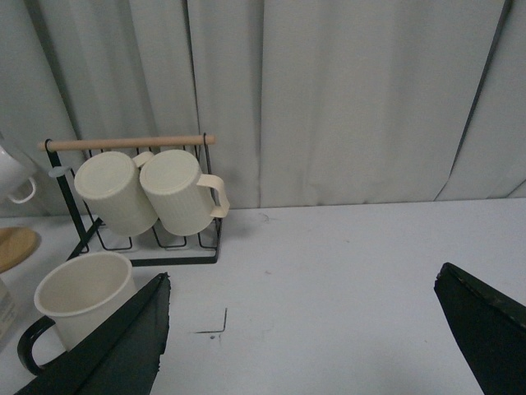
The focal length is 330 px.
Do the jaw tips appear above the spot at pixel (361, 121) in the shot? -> No.
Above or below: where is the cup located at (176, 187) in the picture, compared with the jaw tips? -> In the picture, the cup located at (176, 187) is above the jaw tips.
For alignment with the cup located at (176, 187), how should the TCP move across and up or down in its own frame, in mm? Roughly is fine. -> You'd move 113 mm to the left and 111 mm down.
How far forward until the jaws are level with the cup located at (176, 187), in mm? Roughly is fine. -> About 270 mm, forward only.
